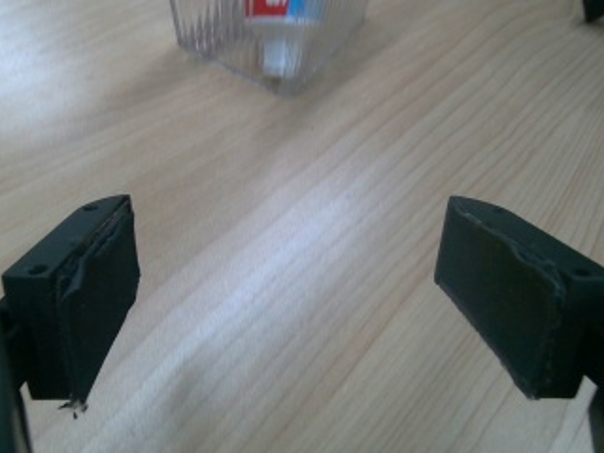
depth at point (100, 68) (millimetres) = 218
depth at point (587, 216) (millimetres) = 209
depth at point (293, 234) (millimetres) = 181
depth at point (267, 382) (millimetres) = 149
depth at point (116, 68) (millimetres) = 219
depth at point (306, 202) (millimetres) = 191
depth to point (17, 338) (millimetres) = 64
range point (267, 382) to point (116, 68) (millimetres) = 185
